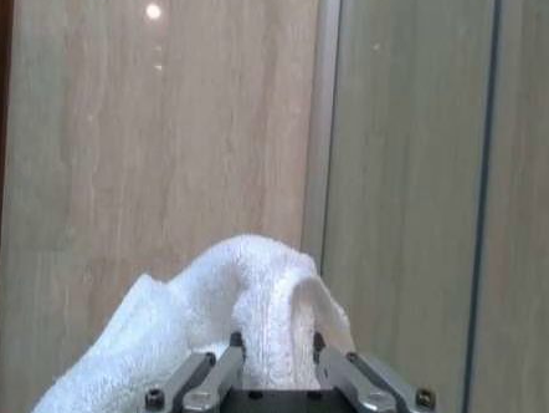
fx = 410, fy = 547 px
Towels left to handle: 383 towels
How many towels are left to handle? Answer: 383 towels
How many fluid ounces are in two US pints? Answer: Two US pints equal 32 US fluid ounces.
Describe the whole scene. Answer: A gripper at the bottom of the view has a white, fluffy towel between its jaws. Behind it is a beige wall with vertical streaks, and on the right there are what look like glass panels with a metal strip along the edge.
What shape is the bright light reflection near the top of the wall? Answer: Small and round
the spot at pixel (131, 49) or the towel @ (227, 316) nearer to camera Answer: the towel @ (227, 316)
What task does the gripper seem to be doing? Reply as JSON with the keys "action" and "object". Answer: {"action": "holding or moving", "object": "white towel"}
